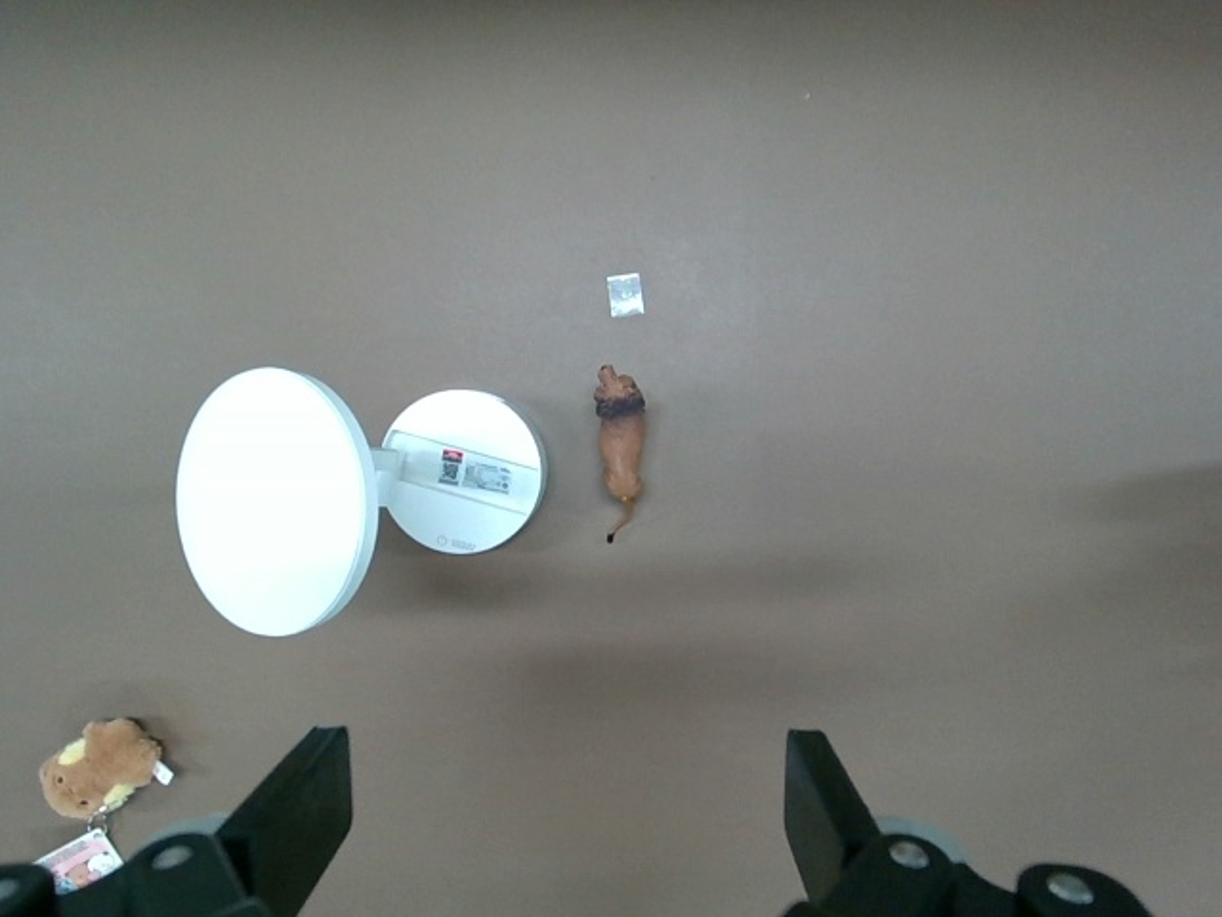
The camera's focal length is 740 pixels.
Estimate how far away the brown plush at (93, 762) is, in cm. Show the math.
True size ≈ 5.8 cm
Edge pixels: (74, 741), (126, 799)
Apparent size = √((126 − 74)² + (799 − 741)²) = 78 px
Distance from the camera = focal length × true size ÷ apparent size = 740 × 5.8 ÷ 78 = 55.0 cm
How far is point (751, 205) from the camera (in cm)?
53.8
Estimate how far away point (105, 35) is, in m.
0.542
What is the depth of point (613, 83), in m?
0.535
